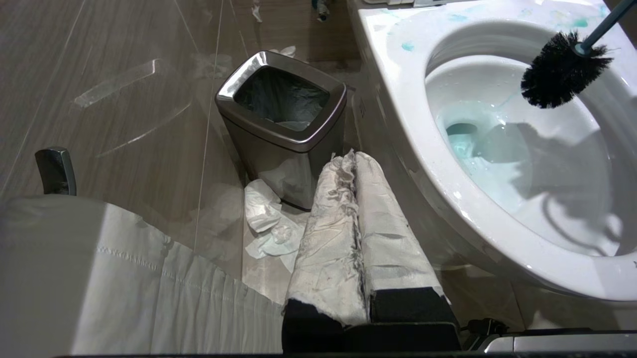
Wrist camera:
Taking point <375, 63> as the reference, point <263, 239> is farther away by 30.4 cm.
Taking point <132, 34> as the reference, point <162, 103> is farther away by 6.2 cm.
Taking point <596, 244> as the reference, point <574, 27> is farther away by 8.4 cm.
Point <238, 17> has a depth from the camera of 94.1 cm.
